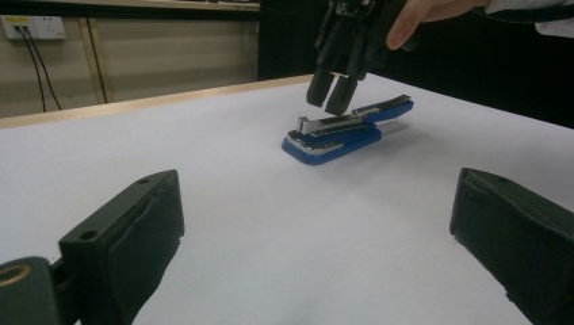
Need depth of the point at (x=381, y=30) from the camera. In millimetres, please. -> around 264 millimetres
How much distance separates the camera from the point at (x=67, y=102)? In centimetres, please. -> around 132.2 centimetres
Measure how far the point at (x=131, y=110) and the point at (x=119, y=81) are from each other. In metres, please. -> around 1.228 metres
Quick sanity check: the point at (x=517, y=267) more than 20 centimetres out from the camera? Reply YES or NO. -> NO
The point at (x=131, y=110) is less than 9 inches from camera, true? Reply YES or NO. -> NO
